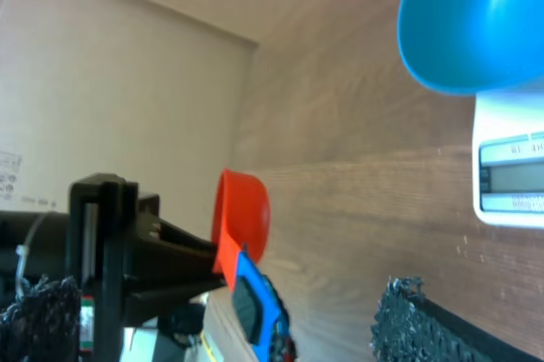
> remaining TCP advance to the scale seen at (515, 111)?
16.7 centimetres
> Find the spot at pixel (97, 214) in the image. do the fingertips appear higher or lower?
lower
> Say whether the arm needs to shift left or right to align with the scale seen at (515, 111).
right
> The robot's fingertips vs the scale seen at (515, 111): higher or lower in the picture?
lower
